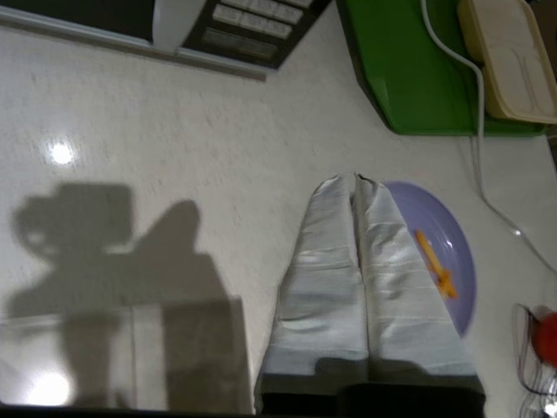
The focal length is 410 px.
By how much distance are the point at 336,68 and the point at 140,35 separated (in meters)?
0.215

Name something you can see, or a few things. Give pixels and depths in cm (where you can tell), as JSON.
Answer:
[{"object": "cream rectangular box", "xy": [507, 53], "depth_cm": 60.1}, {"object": "green tray", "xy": [410, 67], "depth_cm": 53.8}, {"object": "white cable", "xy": [480, 110]}]

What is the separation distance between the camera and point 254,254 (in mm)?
375

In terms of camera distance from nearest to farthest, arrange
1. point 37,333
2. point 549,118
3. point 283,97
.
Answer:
point 37,333 → point 283,97 → point 549,118

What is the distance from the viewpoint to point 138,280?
0.327m

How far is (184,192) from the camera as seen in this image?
36.2 cm

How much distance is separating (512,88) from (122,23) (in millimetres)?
540

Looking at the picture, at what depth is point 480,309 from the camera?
491 millimetres

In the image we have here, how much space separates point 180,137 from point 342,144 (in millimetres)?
176

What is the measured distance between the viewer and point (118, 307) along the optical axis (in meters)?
0.316

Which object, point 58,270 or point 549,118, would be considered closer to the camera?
point 58,270

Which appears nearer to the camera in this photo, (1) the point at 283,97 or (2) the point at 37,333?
(2) the point at 37,333

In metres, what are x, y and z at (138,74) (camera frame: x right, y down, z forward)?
(-0.124, -0.120, 0.373)

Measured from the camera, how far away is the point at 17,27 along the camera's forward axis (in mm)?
338

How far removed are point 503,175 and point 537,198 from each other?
83 millimetres

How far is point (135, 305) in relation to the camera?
322 millimetres

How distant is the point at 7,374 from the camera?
0.281 metres

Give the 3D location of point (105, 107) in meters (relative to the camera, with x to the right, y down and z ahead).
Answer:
(-0.145, -0.085, 0.353)
